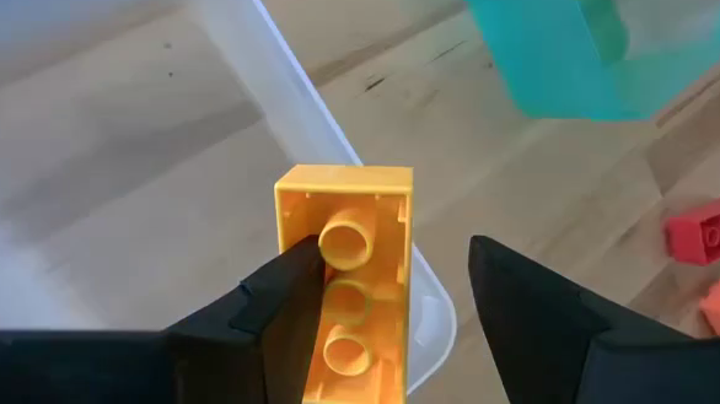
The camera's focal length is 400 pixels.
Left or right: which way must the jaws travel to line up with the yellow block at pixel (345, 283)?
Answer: Left.
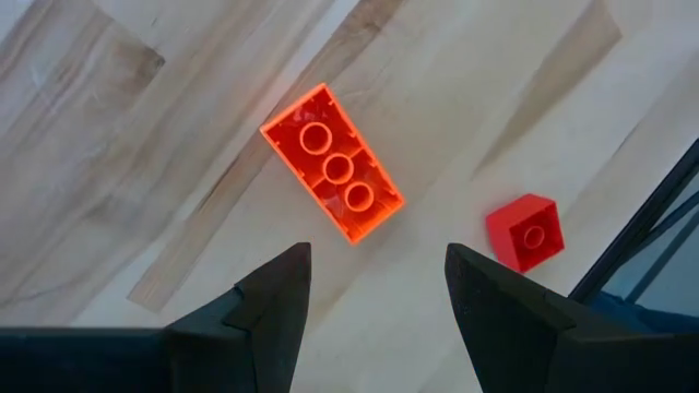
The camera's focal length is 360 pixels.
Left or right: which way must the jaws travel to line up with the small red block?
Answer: Right.
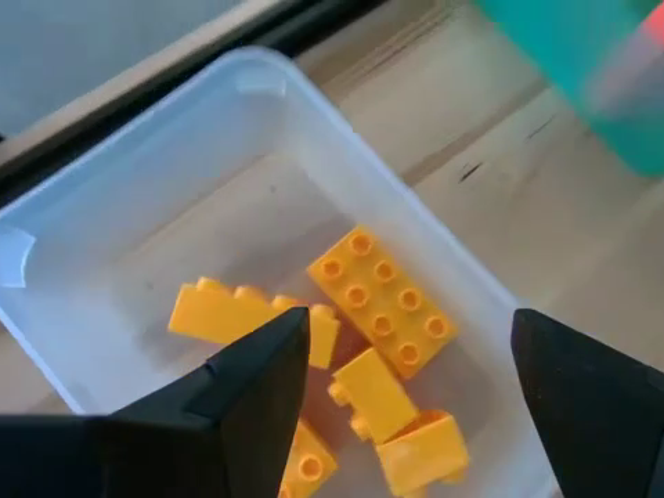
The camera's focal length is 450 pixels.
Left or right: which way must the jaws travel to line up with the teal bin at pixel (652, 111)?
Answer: Right.
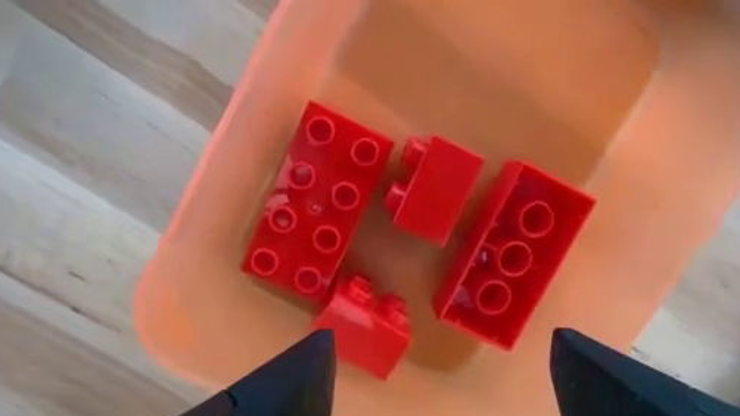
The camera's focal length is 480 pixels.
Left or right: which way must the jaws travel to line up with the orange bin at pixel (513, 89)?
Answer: Right.
